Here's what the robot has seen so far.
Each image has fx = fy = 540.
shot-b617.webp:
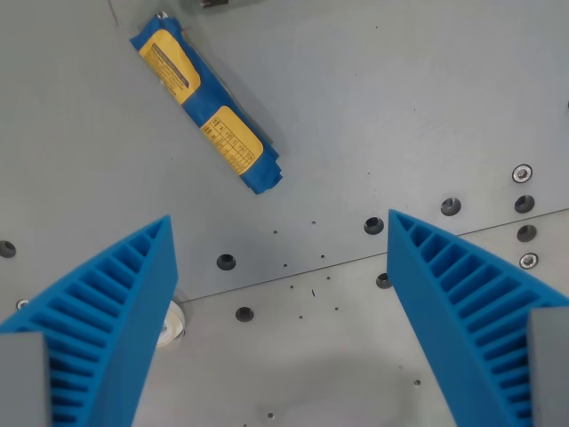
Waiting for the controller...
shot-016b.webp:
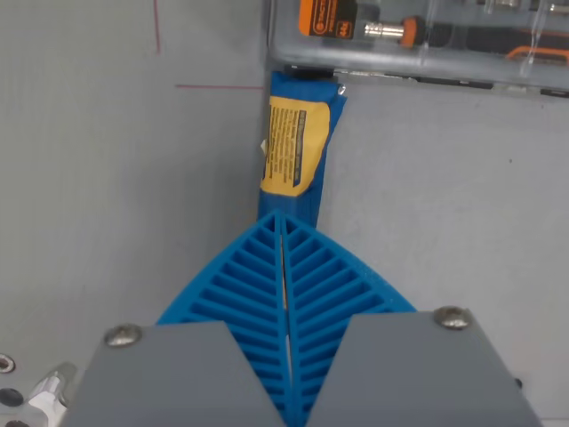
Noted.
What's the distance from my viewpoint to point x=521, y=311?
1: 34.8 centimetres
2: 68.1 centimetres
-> 1: 34.8 centimetres
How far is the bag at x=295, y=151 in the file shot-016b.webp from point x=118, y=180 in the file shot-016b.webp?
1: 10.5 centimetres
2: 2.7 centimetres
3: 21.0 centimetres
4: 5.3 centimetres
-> 1: 10.5 centimetres
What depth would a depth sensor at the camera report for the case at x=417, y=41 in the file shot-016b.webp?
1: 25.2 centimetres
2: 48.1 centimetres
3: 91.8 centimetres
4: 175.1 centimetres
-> 1: 25.2 centimetres
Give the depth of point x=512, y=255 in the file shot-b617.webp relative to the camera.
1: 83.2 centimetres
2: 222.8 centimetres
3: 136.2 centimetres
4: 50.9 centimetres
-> 4: 50.9 centimetres
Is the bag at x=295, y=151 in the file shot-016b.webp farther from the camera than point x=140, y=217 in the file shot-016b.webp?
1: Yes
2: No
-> 2: No
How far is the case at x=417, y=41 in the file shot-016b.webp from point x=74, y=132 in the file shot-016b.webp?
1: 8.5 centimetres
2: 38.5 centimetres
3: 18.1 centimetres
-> 3: 18.1 centimetres
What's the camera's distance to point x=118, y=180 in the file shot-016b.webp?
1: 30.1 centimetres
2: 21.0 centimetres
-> 1: 30.1 centimetres
